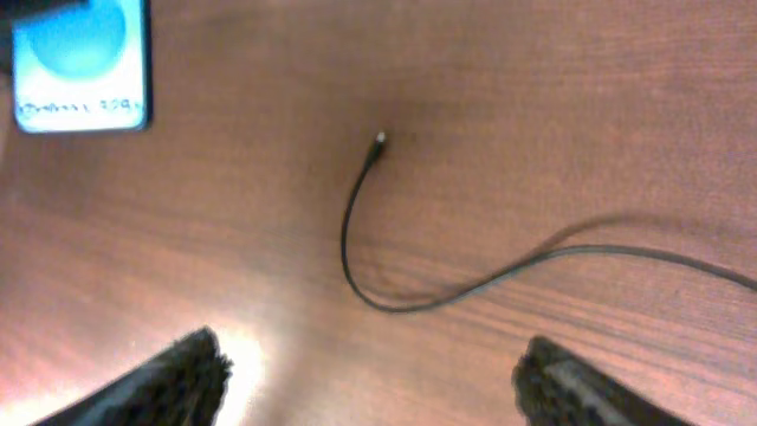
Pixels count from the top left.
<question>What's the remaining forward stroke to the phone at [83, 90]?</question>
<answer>Something like 14.5 cm.</answer>
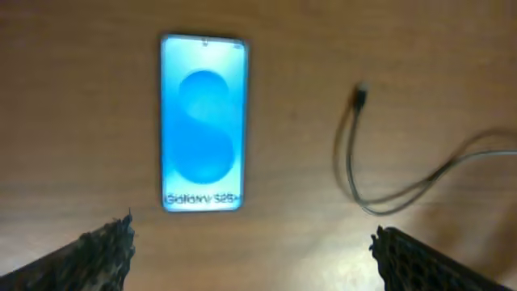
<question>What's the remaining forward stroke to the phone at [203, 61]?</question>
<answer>Something like 17.2 cm.</answer>
